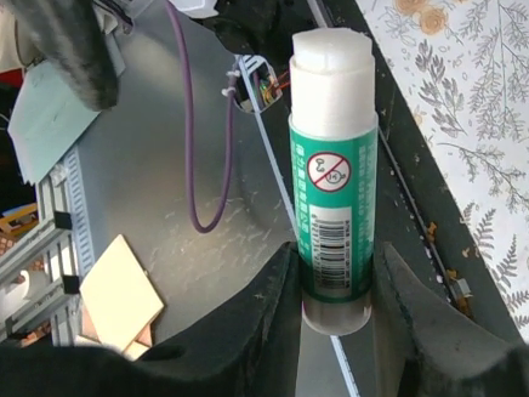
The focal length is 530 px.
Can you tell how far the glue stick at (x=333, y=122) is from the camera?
10.7cm.
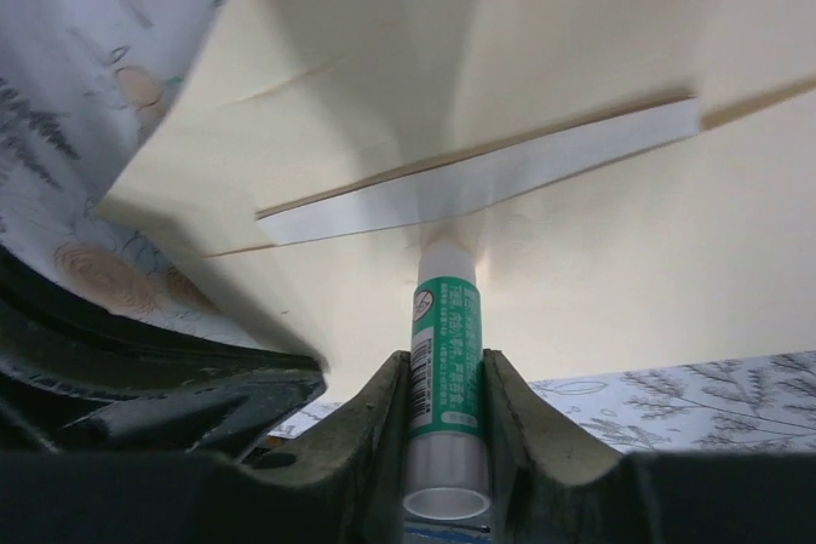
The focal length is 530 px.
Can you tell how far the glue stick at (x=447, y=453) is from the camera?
11.3cm.
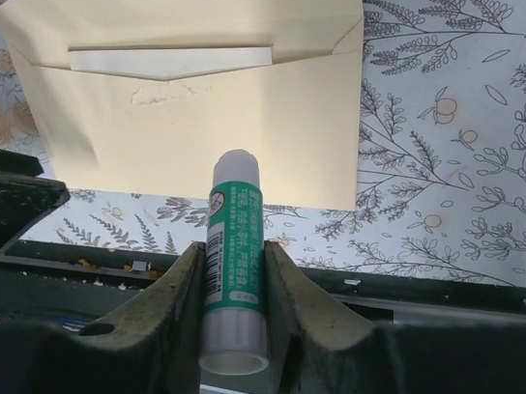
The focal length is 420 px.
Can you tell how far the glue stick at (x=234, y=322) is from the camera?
11.2cm.
